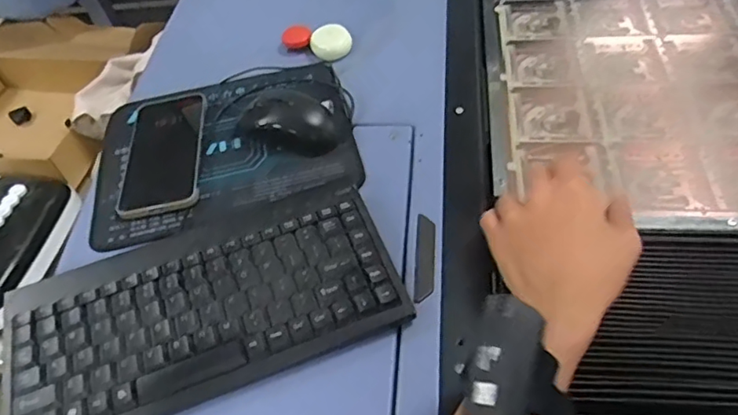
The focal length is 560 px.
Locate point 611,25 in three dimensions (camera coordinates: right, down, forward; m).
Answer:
(0.276, -0.206, 0.637)

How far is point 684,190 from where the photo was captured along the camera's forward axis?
47.7cm

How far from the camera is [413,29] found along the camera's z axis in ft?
2.269

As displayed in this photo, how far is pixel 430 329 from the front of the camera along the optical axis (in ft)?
1.378

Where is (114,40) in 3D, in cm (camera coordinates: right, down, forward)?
(-58.7, -38.5, 129.3)

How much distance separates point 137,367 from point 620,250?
345 millimetres

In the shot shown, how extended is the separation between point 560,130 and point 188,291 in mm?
369

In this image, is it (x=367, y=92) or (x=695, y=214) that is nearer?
(x=695, y=214)

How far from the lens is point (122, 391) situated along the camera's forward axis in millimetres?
392

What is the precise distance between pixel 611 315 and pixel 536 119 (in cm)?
21.5

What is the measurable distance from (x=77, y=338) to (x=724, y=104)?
60.8 centimetres

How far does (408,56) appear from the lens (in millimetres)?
649

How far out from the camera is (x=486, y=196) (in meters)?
0.501

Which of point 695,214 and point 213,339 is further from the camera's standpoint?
point 695,214

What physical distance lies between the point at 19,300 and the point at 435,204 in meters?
0.347

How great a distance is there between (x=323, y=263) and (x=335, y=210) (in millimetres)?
53

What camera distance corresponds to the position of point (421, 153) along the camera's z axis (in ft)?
1.777

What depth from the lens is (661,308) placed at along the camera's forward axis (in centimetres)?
42.7

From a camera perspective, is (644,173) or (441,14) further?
(441,14)

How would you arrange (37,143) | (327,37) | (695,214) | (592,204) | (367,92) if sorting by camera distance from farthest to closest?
(37,143) > (327,37) > (367,92) > (695,214) > (592,204)

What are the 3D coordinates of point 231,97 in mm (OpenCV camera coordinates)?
(-151, -122, 620)

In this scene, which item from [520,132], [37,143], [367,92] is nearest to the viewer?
[520,132]

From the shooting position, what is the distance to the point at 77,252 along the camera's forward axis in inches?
19.79
